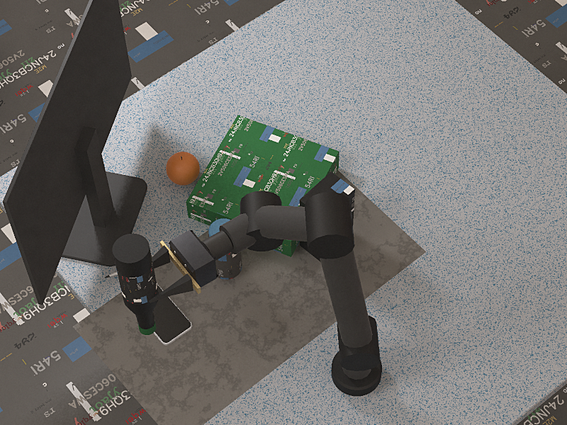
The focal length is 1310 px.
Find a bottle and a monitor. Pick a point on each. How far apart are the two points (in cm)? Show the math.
Bottle: pixel (137, 278), depth ≈ 212.5 cm
Monitor: pixel (76, 158), depth ≈ 249.7 cm
Gap in the image plane ≈ 26.4 cm
Depth gap = 249.7 − 212.5 = 37.2 cm
Straight-line distance = √(gap in the image plane² + depth gap²) = √(26.4² + 37.2²) = 45.6 cm
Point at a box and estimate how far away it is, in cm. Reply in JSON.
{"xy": [259, 169], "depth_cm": 270.3}
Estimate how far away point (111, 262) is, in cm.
264.6
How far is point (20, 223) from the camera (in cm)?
226.0
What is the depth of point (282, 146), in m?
2.735
